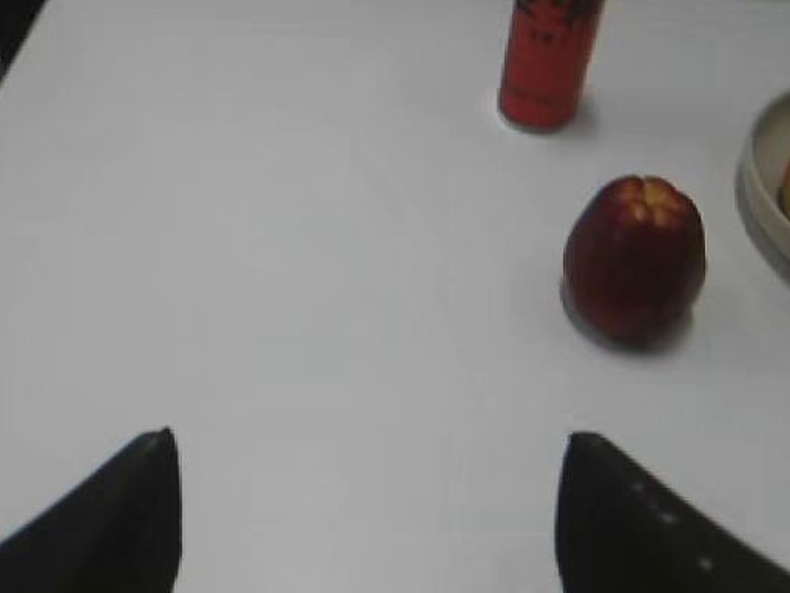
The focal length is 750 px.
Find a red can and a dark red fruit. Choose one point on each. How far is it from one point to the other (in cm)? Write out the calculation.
Red can: pixel (554, 33), depth ≈ 47.8 cm
Dark red fruit: pixel (634, 260), depth ≈ 39.0 cm
Offset across the image ≈ 14.7 cm
Depth offset = 47.8 - 39.0 = 8.8 cm
Distance = √(offset across the image² + depth offset²) = √(14.7² + 8.8²) = 17.1 cm
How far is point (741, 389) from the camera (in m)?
0.410
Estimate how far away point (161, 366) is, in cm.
41.7
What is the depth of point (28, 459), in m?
0.382
